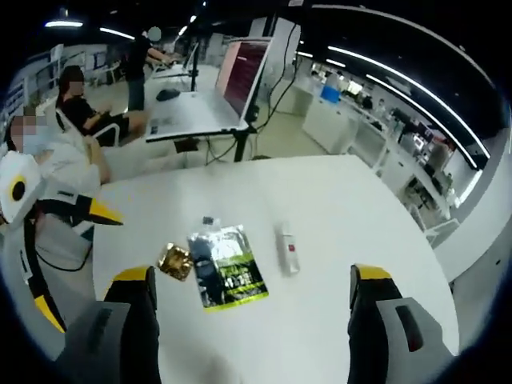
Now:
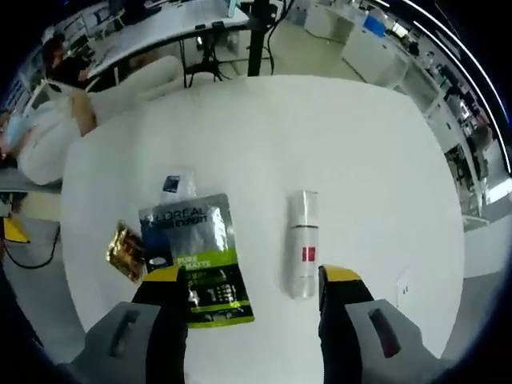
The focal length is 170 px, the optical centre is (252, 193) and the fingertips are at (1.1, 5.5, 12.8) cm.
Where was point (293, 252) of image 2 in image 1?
[283, 248]
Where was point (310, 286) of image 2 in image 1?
[295, 263]
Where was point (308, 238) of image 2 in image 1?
[289, 240]
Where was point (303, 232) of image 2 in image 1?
[287, 238]
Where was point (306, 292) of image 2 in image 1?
[293, 267]
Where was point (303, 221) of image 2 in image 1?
[285, 233]
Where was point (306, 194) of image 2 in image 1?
[285, 222]
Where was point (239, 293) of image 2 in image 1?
[257, 277]
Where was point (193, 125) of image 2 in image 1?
[214, 189]
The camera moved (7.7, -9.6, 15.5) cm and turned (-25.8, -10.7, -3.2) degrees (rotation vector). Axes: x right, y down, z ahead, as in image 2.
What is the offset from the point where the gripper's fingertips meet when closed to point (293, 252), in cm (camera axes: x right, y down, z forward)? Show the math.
Match in image 1: (283, 248)
Lens distortion: small
With the camera's turn undone = (283, 248) rotated by (25.8, 10.7, 3.2) degrees = (315, 173)
Shift in y = 173 - 252 = -79 px
Pixels from centre = 173 - 193 = -20 px
Depth = (focal length * move down - pixels from centre * move ahead) / shift = (170 * (-9.6) - (-20) * 15.5) / (-79) = (-1632 - (-310)) / (-79) = -1322 / (-79) = 16.7 cm
Right of the camera ≈ 4.3 cm
Down from the camera ≈ 6.2 cm
From the fingertips = (right, down, depth) - fingertips = (4.3, 6.2, 16.7) - (1.1, 5.5, 12.8) = (3.2, 0.7, 3.9) cm
Between the fingers? no
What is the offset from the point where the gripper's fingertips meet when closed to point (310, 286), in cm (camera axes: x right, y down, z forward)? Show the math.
Match in image 1: (295, 263)
Lens distortion: significant, but it mostly cancels in the depth
With the camera's turn undone = (295, 263) rotated by (25.8, 10.7, 3.2) degrees = (324, 187)
Shift in y = 187 - 286 = -99 px
Pixels from centre = 187 - 193 = -6 px
Depth = (focal length * move down - pixels from centre * move ahead) / shift = (170 * (-9.6) - (-6) * 15.5) / (-99) = (-1632 - (-93)) / (-99) = -1539 / (-99) = 15.5 cm
Right of the camera ≈ 6.3 cm
Down from the camera ≈ 10.0 cm
From the fingertips = (right, down, depth) - fingertips = (6.3, 10.0, 15.5) - (1.1, 5.5, 12.8) = (5.2, 4.5, 2.7) cm
Between the fingers? no
